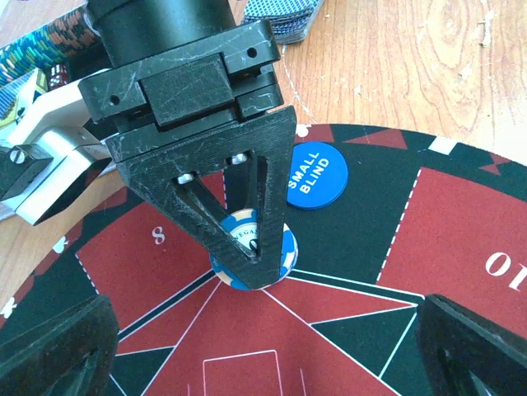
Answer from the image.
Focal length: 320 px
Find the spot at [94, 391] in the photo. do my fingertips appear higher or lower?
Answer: Higher.
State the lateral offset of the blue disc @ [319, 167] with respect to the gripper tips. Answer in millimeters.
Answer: 36 mm right.
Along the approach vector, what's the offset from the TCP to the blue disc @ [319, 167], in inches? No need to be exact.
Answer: 5 in.
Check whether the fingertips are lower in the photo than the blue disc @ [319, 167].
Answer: Yes.
